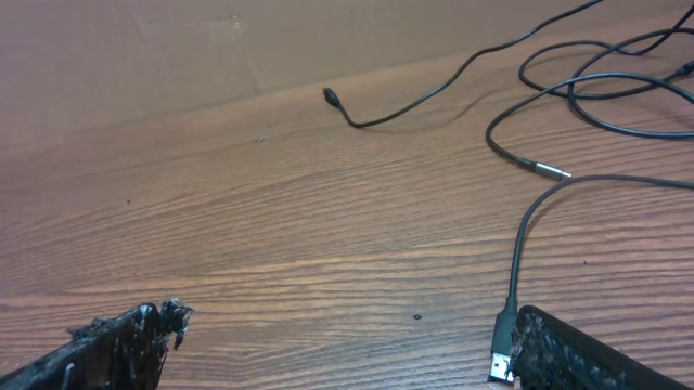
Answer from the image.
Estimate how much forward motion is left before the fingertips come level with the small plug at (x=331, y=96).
431 mm

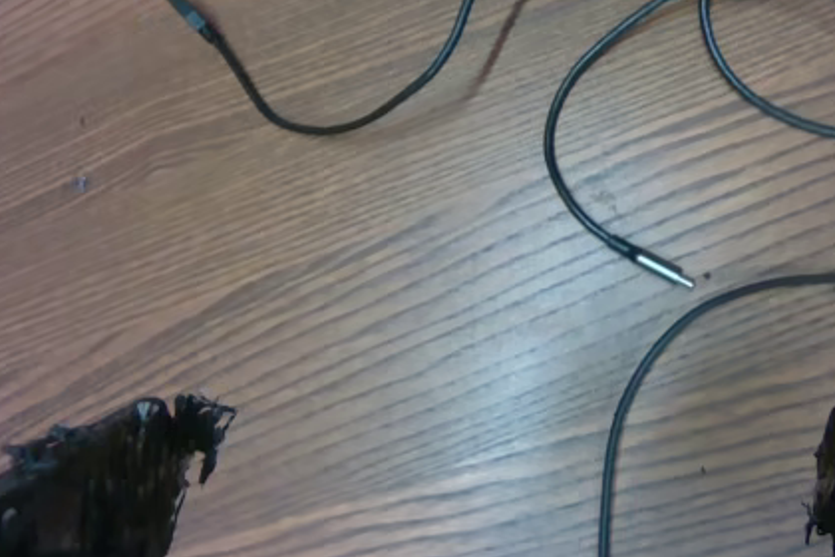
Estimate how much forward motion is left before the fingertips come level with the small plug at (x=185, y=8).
314 mm

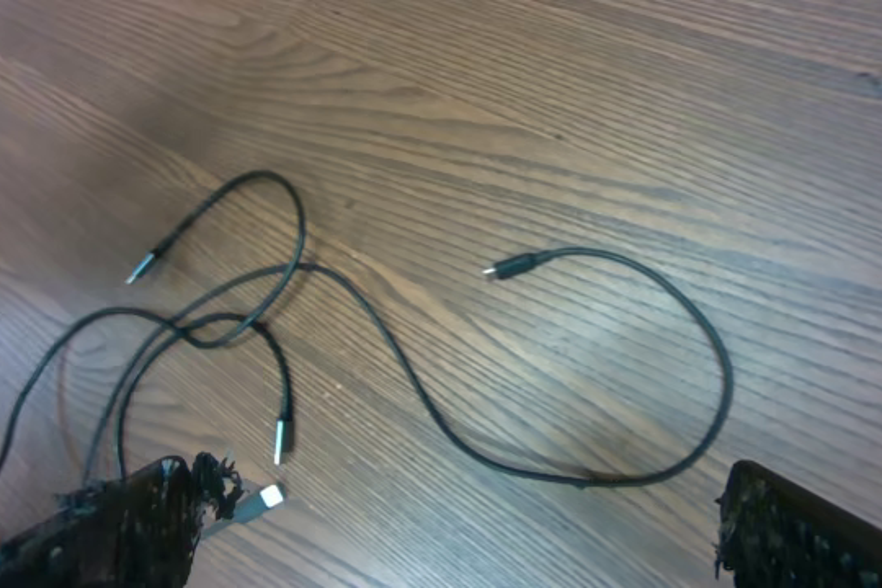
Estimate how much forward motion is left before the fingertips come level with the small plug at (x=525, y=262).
225 mm

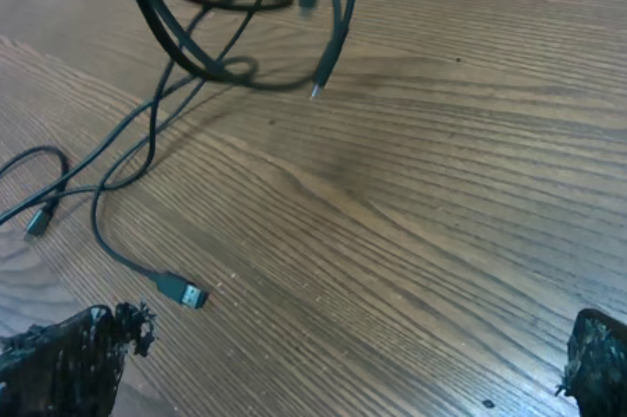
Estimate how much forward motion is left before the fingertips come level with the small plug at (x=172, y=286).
169 mm

